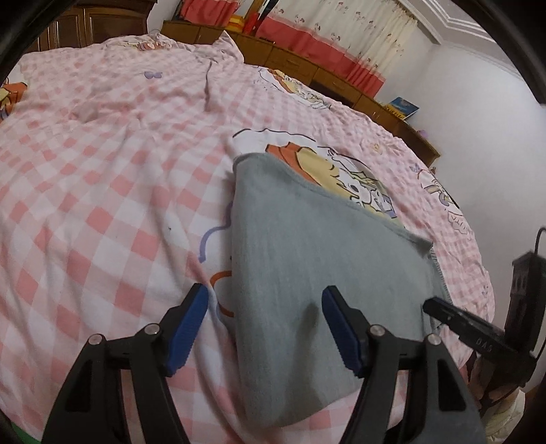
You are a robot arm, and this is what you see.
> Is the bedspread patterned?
Yes, the bedspread has a pattern.
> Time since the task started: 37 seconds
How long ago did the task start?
The task started 37 seconds ago.
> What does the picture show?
A folded grey cloth item lies on a pink checked bedspread with cartoon prints, with black gripper fingers in the foreground.
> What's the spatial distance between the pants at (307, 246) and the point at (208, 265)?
Somewhere around 7.2 cm.
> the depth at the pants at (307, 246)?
The pants at (307, 246) sits about 15.2 cm away.
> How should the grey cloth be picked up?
Pinch a raised fold or edge of the cloth gently between the gripper fingers and lift it slowly.
